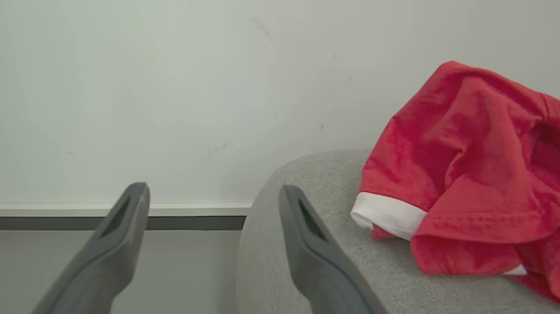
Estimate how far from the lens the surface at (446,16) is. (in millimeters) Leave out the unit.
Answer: 577
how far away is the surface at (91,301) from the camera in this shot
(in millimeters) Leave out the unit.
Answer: 63
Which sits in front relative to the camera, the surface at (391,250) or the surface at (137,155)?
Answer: surface at (391,250)
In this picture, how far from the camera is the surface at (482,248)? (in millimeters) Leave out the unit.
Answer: 220
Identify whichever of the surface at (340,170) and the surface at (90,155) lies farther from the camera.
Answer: surface at (90,155)
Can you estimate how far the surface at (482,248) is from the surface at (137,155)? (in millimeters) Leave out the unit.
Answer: 551
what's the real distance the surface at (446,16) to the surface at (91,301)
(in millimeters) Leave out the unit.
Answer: 645
